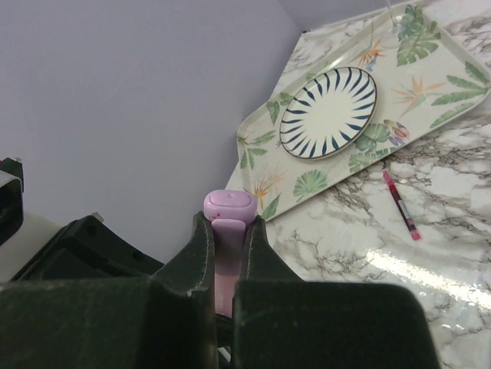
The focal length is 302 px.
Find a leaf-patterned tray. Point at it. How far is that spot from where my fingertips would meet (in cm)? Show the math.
Where the fingertips would meet: at (235, 226), depth: about 14.9 cm
Leaf-patterned tray: at (430, 81), depth: about 47.3 cm
Forward = object depth - fingertip depth = 47.3 - 14.9 = 32.4 cm
Right of the fingertips: about 29.6 cm
Down from the fingertips: about -18.6 cm
Distance = sqrt(forward^2 + right^2 + down^2) = sqrt(32.4^2 + 29.6^2 + (-18.6)^2) = 47.7 cm
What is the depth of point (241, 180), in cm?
69.1
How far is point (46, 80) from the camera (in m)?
0.50
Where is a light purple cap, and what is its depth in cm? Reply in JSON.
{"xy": [228, 206], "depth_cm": 12.8}
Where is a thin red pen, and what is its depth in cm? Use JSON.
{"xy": [401, 205], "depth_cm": 42.0}
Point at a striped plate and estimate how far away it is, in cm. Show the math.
Position in the image: (330, 113)
Edges: (289, 153), (369, 73)
Size in pixels = sqrt((369 - 289)^2 + (153 - 73)^2) = 113 px
Actual size: about 20.3 cm
Depth = focal length * actual size / size in pixels = 302 * 20.3 / 113 = 54.3 cm
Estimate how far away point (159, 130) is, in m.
0.63
